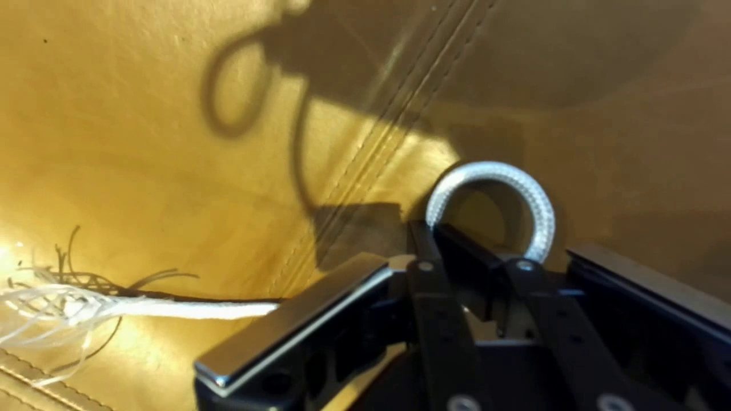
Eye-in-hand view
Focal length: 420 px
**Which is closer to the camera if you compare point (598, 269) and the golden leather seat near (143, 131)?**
Point (598, 269)

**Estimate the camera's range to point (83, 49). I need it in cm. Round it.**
Around 17 cm

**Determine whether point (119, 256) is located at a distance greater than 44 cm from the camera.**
No

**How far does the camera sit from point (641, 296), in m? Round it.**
Around 0.11 m

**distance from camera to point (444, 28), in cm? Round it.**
Around 15 cm

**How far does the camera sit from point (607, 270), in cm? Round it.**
Around 12 cm

